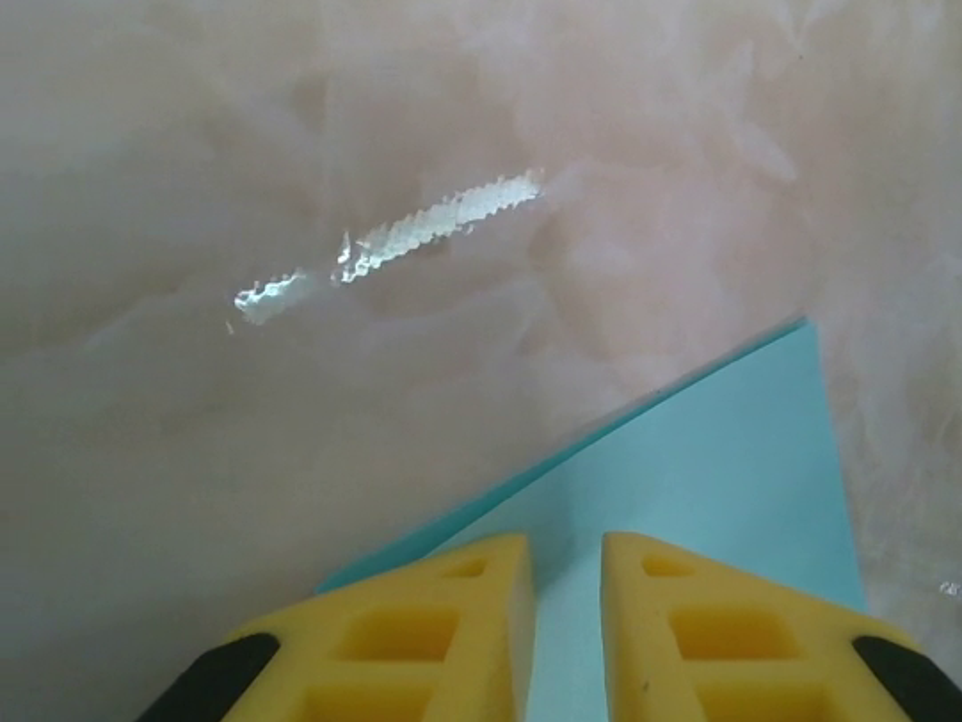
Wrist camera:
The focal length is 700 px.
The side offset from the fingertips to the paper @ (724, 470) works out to 0.027 metres right.
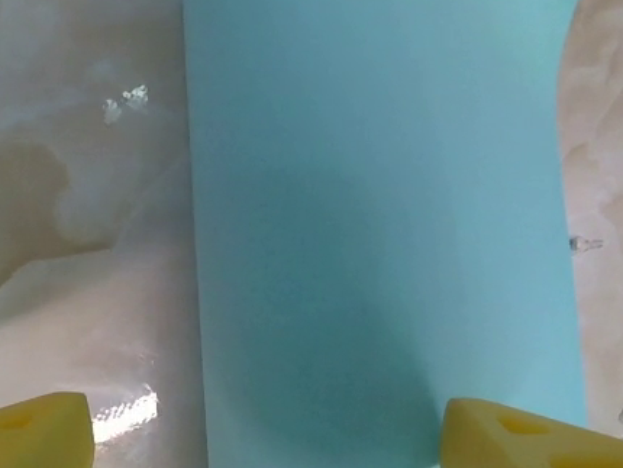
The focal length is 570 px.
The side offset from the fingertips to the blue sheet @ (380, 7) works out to 0.022 metres right.
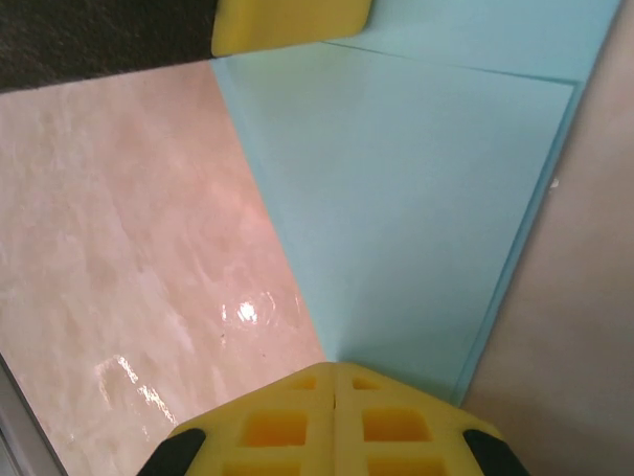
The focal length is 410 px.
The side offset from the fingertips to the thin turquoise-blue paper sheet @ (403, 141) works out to 0.013 metres right.
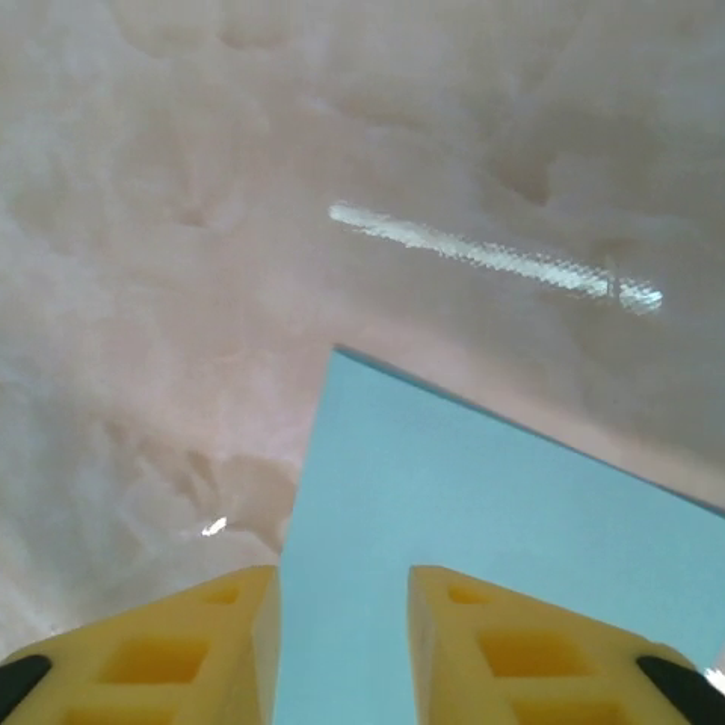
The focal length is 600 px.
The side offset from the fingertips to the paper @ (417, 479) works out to 0.017 metres right.
